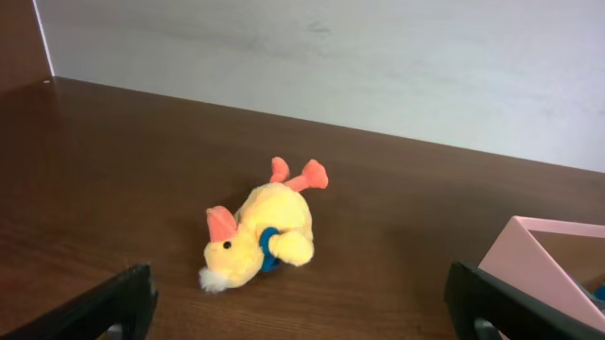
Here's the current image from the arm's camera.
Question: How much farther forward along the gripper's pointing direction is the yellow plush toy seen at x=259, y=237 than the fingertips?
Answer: 0.143 meters

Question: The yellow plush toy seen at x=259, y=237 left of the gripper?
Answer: yes

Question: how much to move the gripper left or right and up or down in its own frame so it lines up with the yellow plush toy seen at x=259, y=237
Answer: left by 0.038 meters / down by 0.098 meters

